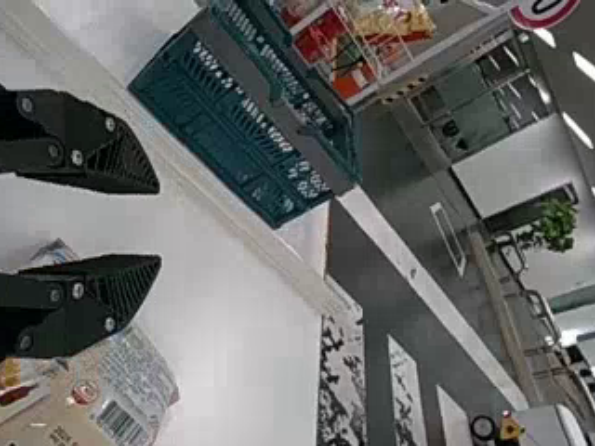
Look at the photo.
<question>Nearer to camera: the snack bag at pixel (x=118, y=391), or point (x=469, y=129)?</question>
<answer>the snack bag at pixel (x=118, y=391)</answer>
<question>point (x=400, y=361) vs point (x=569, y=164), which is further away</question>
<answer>point (x=569, y=164)</answer>
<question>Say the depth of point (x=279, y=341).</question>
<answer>approx. 1.8 ft</answer>
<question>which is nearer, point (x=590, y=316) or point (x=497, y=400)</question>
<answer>point (x=497, y=400)</answer>
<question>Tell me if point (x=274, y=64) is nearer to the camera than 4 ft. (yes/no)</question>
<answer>yes</answer>
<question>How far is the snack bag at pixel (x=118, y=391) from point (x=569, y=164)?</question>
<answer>approx. 31.4 ft</answer>
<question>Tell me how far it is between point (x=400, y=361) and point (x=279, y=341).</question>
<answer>approx. 8.0 ft</answer>
